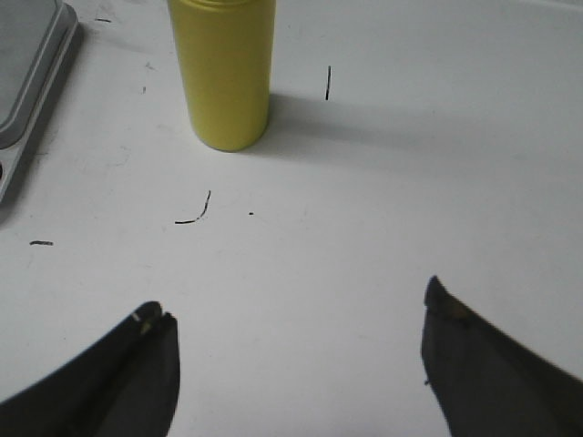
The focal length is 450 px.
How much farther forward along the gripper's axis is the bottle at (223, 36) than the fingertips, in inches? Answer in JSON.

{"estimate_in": 6.8}

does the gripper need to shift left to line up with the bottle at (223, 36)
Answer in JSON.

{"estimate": true}

